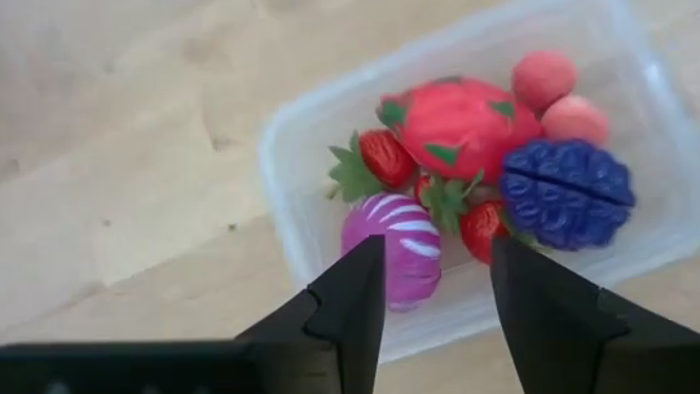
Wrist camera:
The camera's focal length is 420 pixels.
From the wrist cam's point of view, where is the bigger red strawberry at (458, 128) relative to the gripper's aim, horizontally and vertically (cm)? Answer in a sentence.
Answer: In the plane normal to the approach direction, the tool must move to align with the bigger red strawberry at (458, 128) by 1.4 centimeters to the right and 1.6 centimeters up.
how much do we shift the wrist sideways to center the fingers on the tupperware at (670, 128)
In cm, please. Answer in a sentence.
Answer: The TCP must translate sideways to align with the tupperware at (670, 128), by 9.6 centimeters to the right.
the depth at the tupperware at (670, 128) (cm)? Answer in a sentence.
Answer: The range from the camera to the tupperware at (670, 128) is 16.6 centimeters.
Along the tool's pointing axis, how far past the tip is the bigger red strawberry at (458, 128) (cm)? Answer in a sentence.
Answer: The along-axis distance from the fingertips to the bigger red strawberry at (458, 128) works out to 8.3 centimeters.
